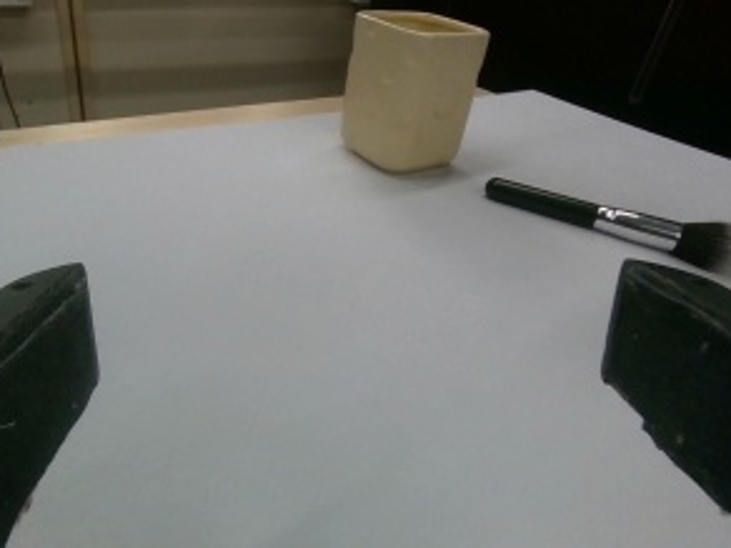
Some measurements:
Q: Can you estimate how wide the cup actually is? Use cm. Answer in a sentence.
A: I'd estimate 9.5 centimetres.
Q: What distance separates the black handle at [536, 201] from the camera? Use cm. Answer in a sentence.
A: The black handle at [536, 201] sits about 39.2 centimetres away.
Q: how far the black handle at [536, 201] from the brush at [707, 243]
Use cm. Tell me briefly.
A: Somewhere around 10.5 centimetres.
